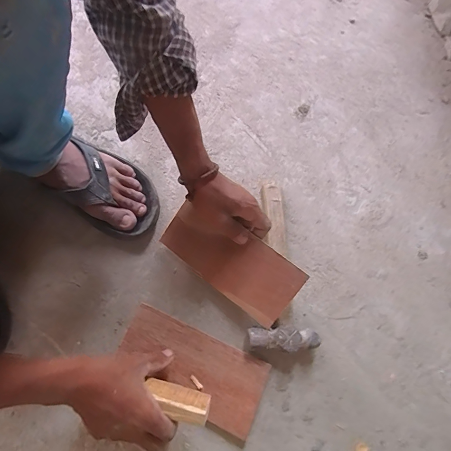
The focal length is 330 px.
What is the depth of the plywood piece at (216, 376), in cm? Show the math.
Edges: (123, 338), (259, 406)
Physical span ≈ 20.6 cm
Span in the image = sqrt((259 - 123)^2 + (406 - 338)^2) = 152 px
Depth = focal length * physical span / span in the image = 330 * 20.6 / 152 = 44.7 cm
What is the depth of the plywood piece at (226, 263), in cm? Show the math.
Edges: (173, 217), (289, 304)
Physical span ≈ 20.3 cm
Span in the image = sqrt((289 - 173)^2 + (304 - 217)^2) = 145 px
Depth = focal length * physical span / span in the image = 330 * 20.3 / 145 = 46.2 cm
